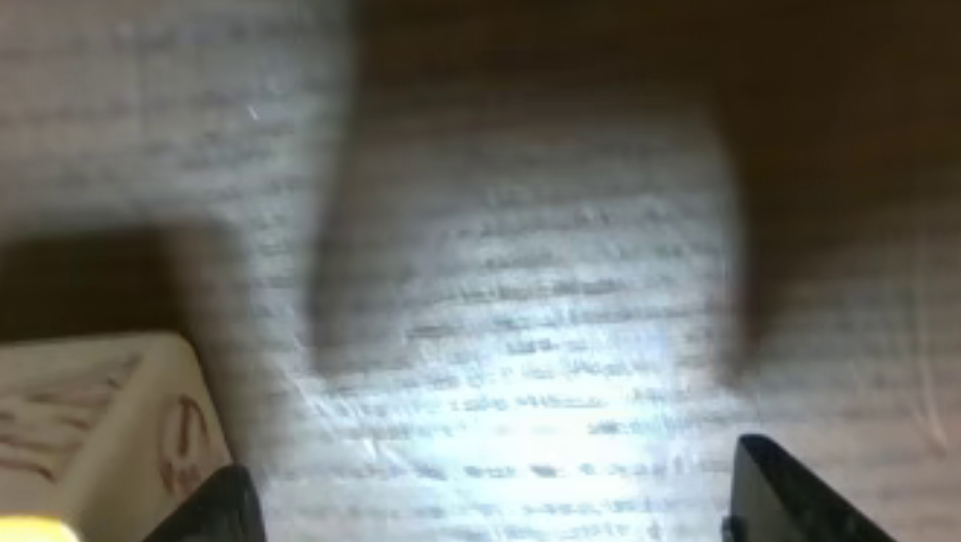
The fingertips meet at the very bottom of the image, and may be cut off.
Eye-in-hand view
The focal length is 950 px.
The TCP, moving up or down in the tool frame to center on the block near x=30, y=473, needs to go 9 mm up.
